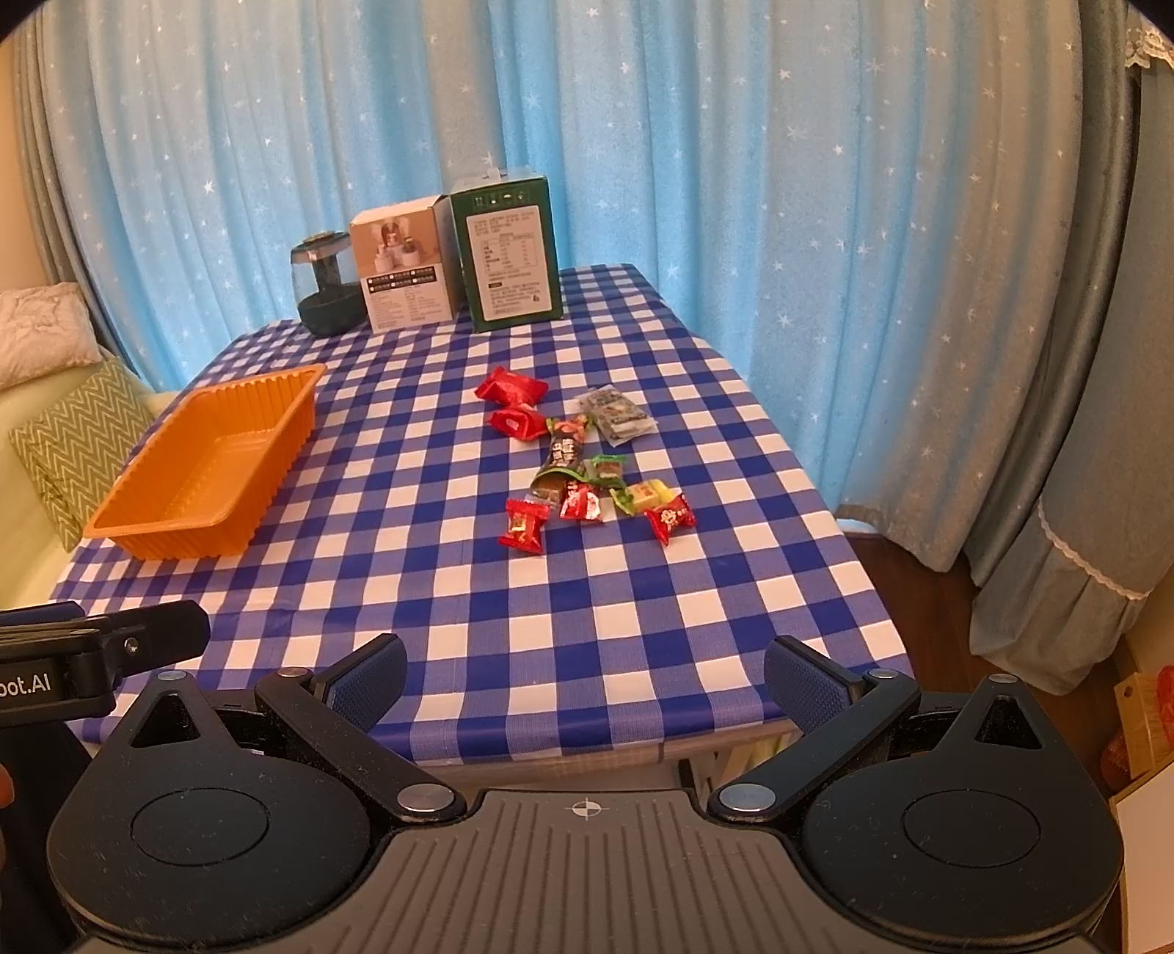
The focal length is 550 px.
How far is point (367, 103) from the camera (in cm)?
77.6
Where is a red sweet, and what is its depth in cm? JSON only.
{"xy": [503, 385], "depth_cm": 55.4}
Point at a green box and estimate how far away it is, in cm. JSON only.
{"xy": [503, 220], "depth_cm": 63.0}
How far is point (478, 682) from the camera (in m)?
0.323
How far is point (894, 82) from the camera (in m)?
0.624
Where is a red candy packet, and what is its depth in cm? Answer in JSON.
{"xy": [523, 531], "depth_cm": 40.1}
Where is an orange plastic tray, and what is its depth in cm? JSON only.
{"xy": [197, 492], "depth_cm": 50.7}
